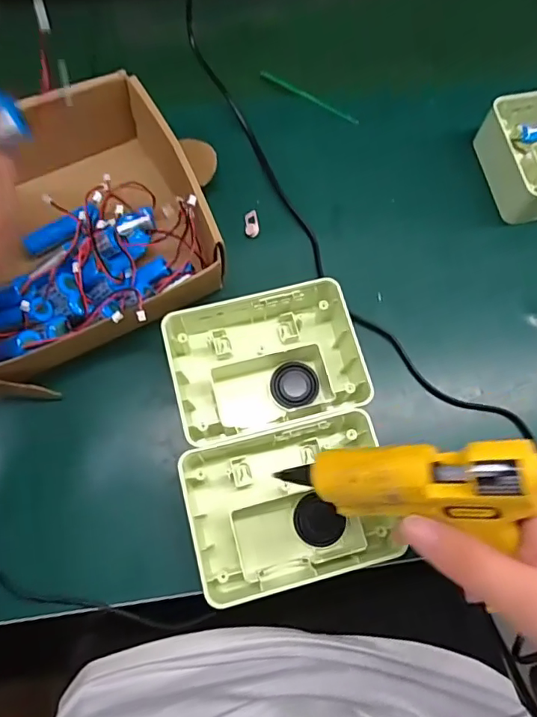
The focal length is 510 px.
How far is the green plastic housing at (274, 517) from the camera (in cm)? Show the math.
Endpoints: (183, 496), (378, 444)
Physical size ≈ 14.7 cm
Size in the image = √((378 - 183)² + (496 - 444)²) = 202 px
Depth = focal length × physical size / size in the image = 510 × 14.7 / 202 = 37.1 cm
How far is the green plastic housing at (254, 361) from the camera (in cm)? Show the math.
Endpoints: (173, 386), (358, 340)
Physical size ≈ 15.1 cm
Size in the image = √((358 - 173)² + (386 - 340)²) = 191 px
Depth = focal length × physical size / size in the image = 510 × 15.1 / 191 = 40.3 cm
